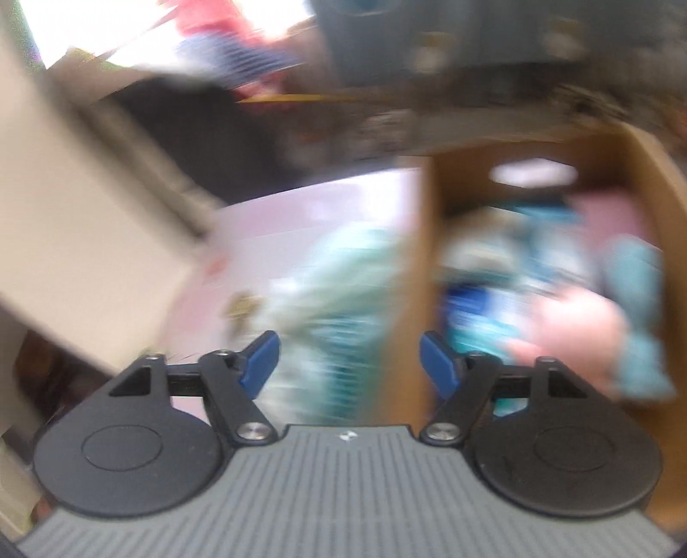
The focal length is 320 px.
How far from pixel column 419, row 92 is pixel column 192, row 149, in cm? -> It comes to 107.2 cm.
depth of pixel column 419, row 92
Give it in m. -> Maybe 1.316 m.
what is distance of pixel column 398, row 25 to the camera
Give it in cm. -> 99.3 cm, roughly.
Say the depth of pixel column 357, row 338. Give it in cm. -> It's about 29.3 cm away.
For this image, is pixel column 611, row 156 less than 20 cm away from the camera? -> No
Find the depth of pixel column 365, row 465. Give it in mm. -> That's 49 mm.
